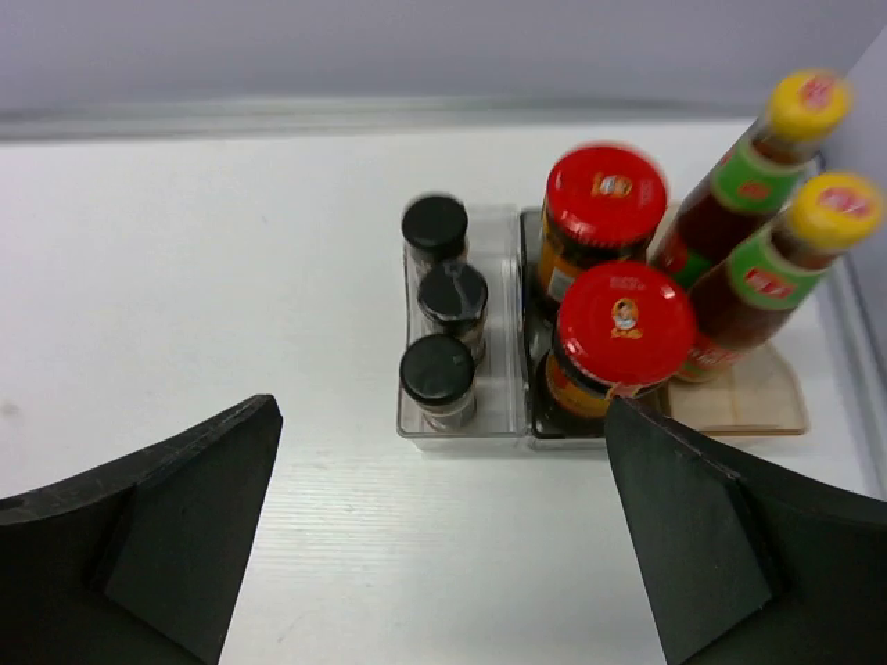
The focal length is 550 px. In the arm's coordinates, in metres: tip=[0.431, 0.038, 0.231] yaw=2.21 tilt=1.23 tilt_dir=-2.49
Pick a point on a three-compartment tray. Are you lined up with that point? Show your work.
Three-compartment tray: at (506, 417)
Going straight down, the gripper lands at: (457, 490)
Offset right in the image ~ 0.036 m
Offset up in the image ~ 0.050 m
Image right, in the arm's axes = (cos(yaw), sin(yaw)) = (cos(2.21), sin(2.21)) = (-0.597, 0.803)
Image up, in the arm's axes = (-sin(yaw), cos(yaw)) = (-0.803, -0.597)
Move = offset right * image right + offset up * image up = 0.036 * (-0.597, 0.803) + 0.050 * (-0.803, -0.597) = (-0.062, -0.001) m
Target = tip + move = (0.431, 0.038) + (-0.062, -0.001) = (0.369, 0.037) m
Length of the move = sqrt((-0.062)**2 + (-0.001)**2) = 0.062 m
Lined up (within 0.02 m)? 0.062 >= 0.02, so no
